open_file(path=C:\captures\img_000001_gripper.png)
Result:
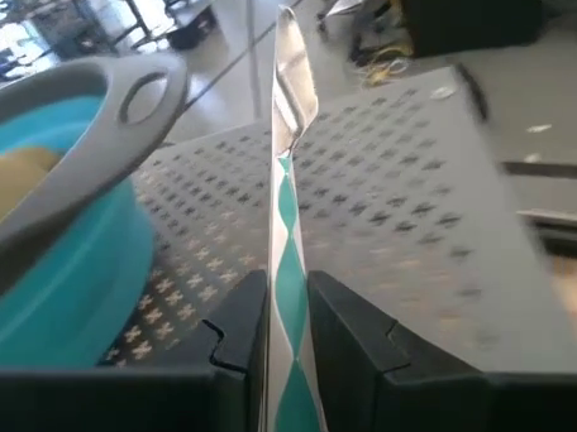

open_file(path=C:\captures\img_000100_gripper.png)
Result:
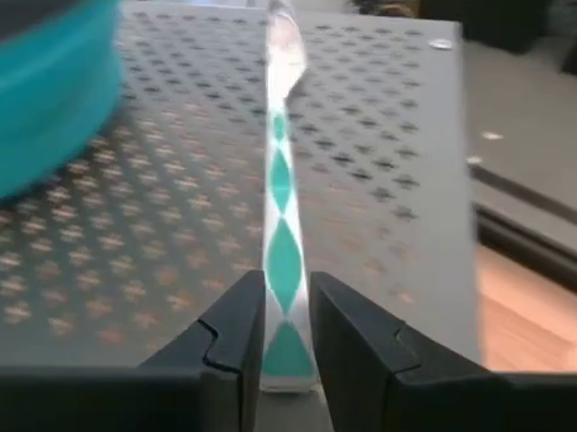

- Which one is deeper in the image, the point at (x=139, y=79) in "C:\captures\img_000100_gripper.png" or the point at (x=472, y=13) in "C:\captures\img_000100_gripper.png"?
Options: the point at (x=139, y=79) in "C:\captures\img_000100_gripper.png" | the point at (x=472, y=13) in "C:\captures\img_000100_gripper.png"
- the point at (x=472, y=13) in "C:\captures\img_000100_gripper.png"
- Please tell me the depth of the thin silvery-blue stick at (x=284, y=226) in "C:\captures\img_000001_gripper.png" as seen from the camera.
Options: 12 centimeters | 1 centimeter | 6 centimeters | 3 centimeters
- 12 centimeters
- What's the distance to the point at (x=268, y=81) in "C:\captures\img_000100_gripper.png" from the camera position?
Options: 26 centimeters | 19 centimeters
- 19 centimeters
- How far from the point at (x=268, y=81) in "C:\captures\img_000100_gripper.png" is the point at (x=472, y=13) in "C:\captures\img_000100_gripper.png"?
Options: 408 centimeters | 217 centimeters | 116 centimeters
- 217 centimeters
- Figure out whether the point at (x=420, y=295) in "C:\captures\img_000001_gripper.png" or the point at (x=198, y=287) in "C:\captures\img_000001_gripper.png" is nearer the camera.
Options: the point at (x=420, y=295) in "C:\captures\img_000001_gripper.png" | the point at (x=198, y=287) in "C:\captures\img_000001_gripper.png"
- the point at (x=420, y=295) in "C:\captures\img_000001_gripper.png"
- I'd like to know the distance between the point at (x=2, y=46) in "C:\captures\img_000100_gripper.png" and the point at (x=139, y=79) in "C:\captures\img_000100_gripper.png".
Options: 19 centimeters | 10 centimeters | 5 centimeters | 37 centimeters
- 10 centimeters
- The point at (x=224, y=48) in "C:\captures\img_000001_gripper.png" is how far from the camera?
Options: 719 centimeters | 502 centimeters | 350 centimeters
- 350 centimeters
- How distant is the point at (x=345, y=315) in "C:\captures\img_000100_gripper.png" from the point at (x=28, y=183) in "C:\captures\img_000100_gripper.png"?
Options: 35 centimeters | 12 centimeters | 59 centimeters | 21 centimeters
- 12 centimeters
